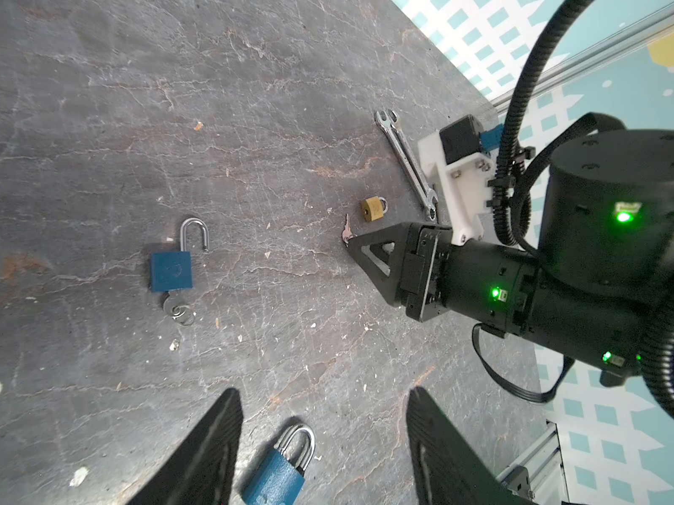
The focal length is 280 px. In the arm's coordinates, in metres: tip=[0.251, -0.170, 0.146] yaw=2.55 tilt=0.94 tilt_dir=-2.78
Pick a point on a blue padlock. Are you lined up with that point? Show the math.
Blue padlock: at (276, 482)
Where the gripper would land, going straight down: (196, 363)
Gap right in the picture ≈ 0.059 m
Gap up in the picture ≈ -0.079 m
Picture right, in the arm's axes = (cos(yaw), sin(yaw)) = (cos(2.55), sin(2.55)) = (-0.830, 0.558)
Picture up, in the arm's axes = (-sin(yaw), cos(yaw)) = (-0.558, -0.830)
Move = gap right · picture right + gap up · picture up = 0.059 · (-0.830, 0.558) + (-0.079) · (-0.558, -0.830) = (-0.005, 0.098) m
New position = tip + move = (0.251, -0.170) + (-0.005, 0.098) = (0.246, -0.072) m
Distance to move = √((-0.005)² + 0.098²) = 0.098 m
Lined up (within 0.02 m)? 0.098 ≥ 0.02, so no
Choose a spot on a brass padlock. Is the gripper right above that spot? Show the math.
Brass padlock: at (374, 205)
Where the gripper would land, going straight down: (196, 363)
Gap right in the picture ≈ 0.181 m
Gap up in the picture ≈ 0.150 m
Picture right, in the arm's axes = (cos(yaw), sin(yaw)) = (cos(2.55), sin(2.55)) = (-0.830, 0.558)
Picture up, in the arm's axes = (-sin(yaw), cos(yaw)) = (-0.558, -0.830)
Move = gap right · picture right + gap up · picture up = 0.181 · (-0.830, 0.558) + 0.150 · (-0.558, -0.830) = (-0.234, -0.024) m
New position = tip + move = (0.251, -0.170) + (-0.234, -0.024) = (0.017, -0.194) m
Distance to move = √((-0.234)² + (-0.024)²) = 0.235 m
Lined up (within 0.02 m)? 0.235 ≥ 0.02, so no
